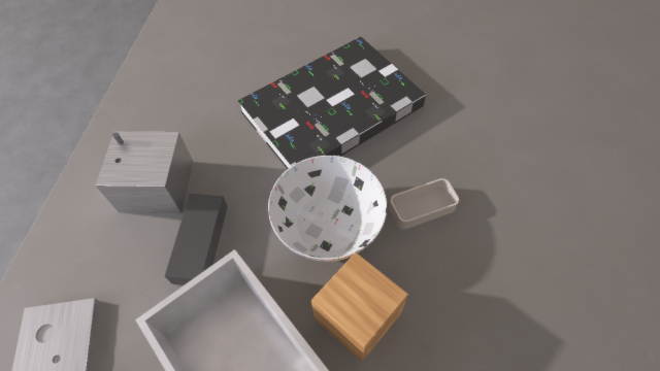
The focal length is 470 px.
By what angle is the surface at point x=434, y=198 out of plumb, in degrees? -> 90 degrees
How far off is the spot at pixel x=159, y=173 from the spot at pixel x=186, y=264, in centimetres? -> 10.5 cm
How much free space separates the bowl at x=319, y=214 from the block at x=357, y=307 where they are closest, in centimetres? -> 0.4 cm
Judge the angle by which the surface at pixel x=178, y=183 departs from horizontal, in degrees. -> 90 degrees
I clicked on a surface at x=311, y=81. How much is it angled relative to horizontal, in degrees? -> 0 degrees
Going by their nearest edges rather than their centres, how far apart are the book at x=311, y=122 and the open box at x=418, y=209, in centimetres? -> 9.1 cm
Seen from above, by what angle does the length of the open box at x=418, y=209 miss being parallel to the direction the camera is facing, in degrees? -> 71 degrees
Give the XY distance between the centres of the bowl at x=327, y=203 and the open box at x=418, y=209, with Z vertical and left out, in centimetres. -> 11.4 cm
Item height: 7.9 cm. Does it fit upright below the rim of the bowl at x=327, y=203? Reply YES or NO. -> NO
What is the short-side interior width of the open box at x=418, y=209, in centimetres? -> 3.4 cm
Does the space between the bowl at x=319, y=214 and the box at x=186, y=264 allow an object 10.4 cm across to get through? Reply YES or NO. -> NO
